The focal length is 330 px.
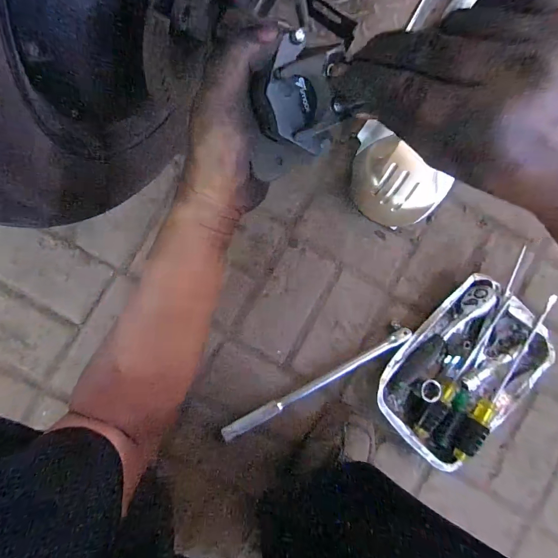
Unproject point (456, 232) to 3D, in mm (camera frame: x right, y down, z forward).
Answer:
(326, -89, 623)

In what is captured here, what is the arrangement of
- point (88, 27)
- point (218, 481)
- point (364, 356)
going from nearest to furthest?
point (88, 27) < point (218, 481) < point (364, 356)

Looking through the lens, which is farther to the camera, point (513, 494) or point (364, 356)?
point (513, 494)

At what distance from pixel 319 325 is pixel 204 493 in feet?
1.025

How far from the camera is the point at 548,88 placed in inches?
5.68

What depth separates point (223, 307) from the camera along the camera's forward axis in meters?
0.562

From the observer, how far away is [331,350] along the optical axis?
1.930ft

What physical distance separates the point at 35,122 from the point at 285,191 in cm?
39.1

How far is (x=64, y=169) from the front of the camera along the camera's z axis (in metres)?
0.250

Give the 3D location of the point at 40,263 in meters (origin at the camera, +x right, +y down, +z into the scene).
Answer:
(-0.388, -0.026, 0.507)

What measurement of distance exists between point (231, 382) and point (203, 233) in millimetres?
393

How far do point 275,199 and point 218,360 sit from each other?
0.291m

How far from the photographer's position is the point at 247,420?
56.2 cm

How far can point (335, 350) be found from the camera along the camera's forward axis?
58.9cm

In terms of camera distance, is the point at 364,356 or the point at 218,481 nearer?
the point at 218,481

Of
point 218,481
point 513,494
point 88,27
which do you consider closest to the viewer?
point 88,27

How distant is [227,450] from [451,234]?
1.784ft

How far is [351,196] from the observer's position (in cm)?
57.4

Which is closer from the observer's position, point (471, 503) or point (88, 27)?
point (88, 27)

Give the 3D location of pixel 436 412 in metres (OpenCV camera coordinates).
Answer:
(0.262, 0.221, 0.590)

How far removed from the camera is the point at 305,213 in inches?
22.59

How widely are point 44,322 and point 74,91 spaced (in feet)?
1.402

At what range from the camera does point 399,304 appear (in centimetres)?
60.6
